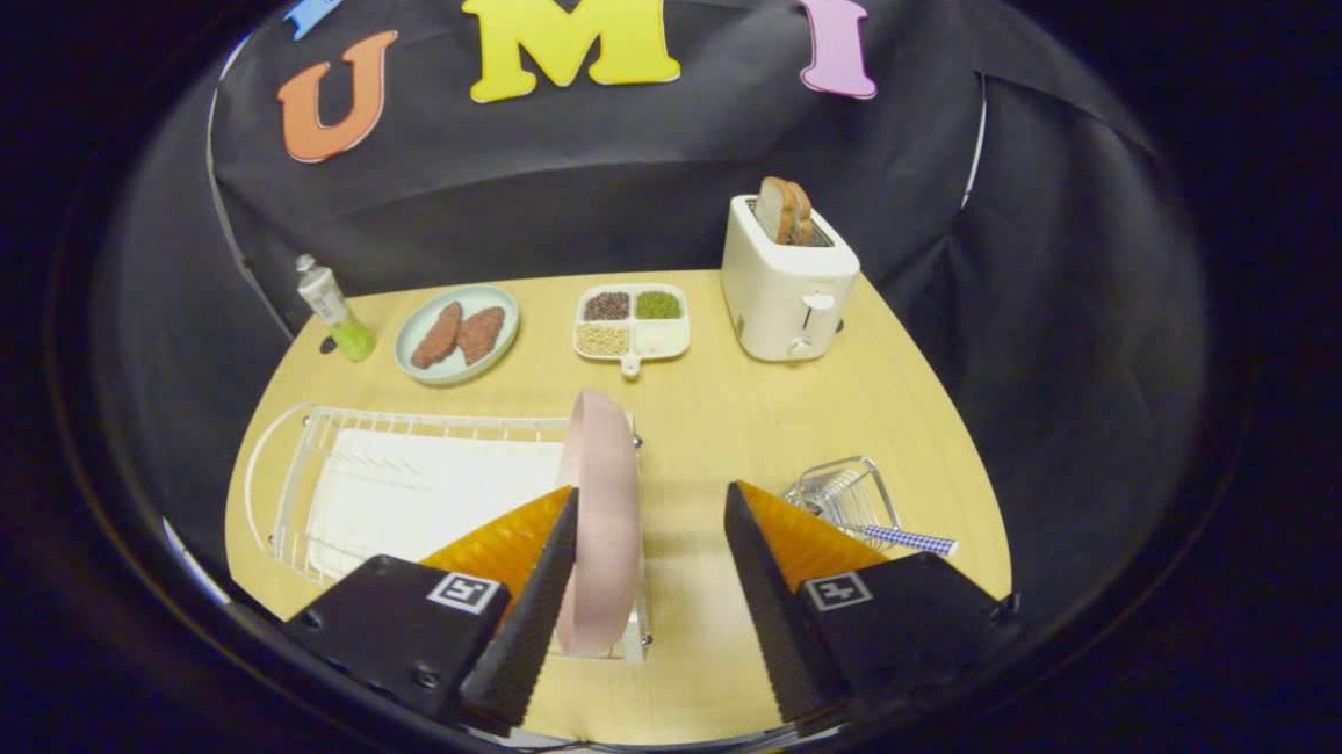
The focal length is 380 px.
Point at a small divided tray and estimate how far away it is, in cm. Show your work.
Location: (648, 338)
Opposite edges: (574, 330), (690, 330)
Size in the image = 690 − 574 = 116 px
True size ≈ 16.5 cm
Depth = focal length × true size ÷ size in the image = 380 × 16.5 ÷ 116 = 54.1 cm
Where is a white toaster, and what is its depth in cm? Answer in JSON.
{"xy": [787, 282], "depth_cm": 38.7}
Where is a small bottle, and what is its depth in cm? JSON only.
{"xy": [359, 338], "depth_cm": 46.1}
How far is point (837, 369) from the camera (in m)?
0.477
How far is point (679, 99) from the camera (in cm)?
48.0
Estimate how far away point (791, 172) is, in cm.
59.8
